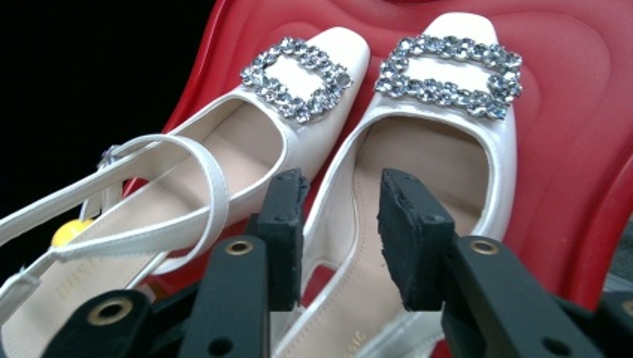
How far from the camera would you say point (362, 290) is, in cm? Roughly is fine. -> 17
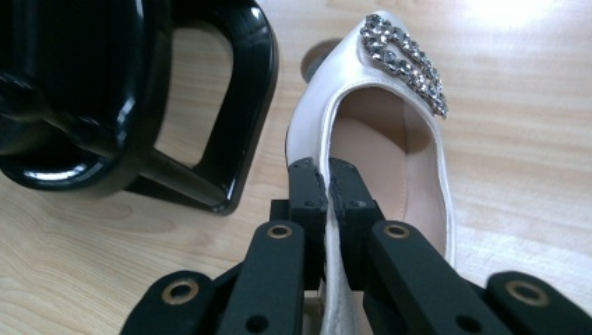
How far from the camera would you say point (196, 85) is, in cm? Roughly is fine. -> 29
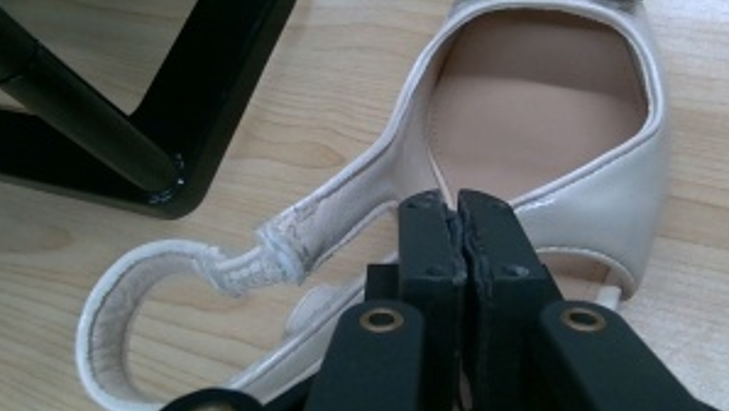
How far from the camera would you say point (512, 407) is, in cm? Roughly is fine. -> 8
